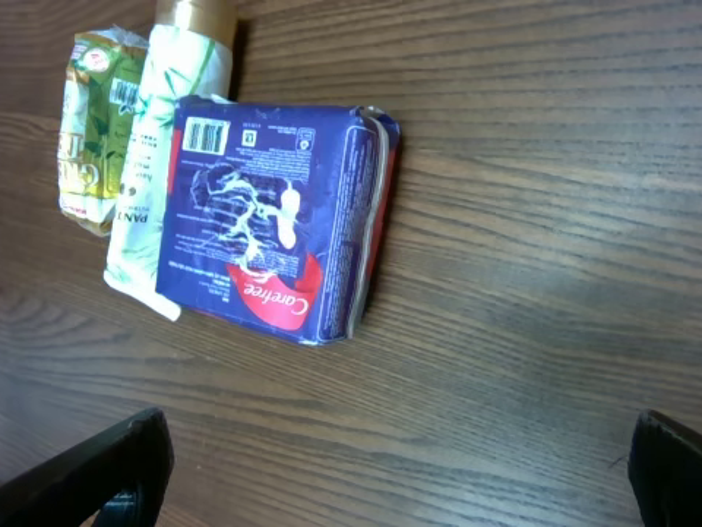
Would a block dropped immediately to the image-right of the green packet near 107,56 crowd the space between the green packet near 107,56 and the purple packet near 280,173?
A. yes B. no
A. yes
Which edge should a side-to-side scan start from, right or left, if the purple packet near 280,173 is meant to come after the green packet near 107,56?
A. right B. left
B. left
